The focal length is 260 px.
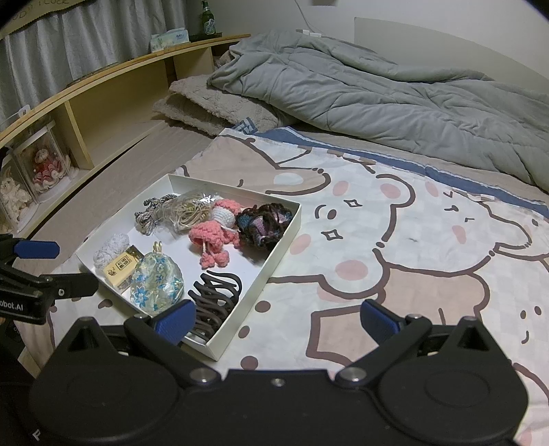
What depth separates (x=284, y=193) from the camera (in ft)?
1.660

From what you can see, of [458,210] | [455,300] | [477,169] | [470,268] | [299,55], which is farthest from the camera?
[299,55]

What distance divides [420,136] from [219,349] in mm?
718

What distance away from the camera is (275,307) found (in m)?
0.324

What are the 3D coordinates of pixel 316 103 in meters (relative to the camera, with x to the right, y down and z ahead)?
(0.108, -0.396, 0.671)

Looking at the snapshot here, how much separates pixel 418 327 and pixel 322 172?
1.631 ft

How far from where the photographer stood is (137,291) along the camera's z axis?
317mm

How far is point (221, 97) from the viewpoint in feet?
2.308

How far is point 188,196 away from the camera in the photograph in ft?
1.428

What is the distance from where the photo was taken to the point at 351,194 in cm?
48.4

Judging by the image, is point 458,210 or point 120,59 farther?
point 120,59

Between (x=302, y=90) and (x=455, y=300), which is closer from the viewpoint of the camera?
(x=455, y=300)

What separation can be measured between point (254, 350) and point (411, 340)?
0.250 m

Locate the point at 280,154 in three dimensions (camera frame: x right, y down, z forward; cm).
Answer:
(0.3, -20.6, 60.1)

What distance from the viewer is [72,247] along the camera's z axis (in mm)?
435

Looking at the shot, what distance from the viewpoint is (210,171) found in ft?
1.885

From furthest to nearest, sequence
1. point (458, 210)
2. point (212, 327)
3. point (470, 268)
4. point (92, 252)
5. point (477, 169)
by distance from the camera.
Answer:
point (477, 169) > point (458, 210) > point (92, 252) > point (470, 268) > point (212, 327)

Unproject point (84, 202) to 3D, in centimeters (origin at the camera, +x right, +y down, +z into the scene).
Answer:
(-53.5, -10.0, 54.9)

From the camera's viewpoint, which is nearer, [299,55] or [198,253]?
[198,253]

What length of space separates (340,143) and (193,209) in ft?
1.523

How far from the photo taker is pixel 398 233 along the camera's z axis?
403mm

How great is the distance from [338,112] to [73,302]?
79.0 cm

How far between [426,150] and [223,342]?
0.699 metres
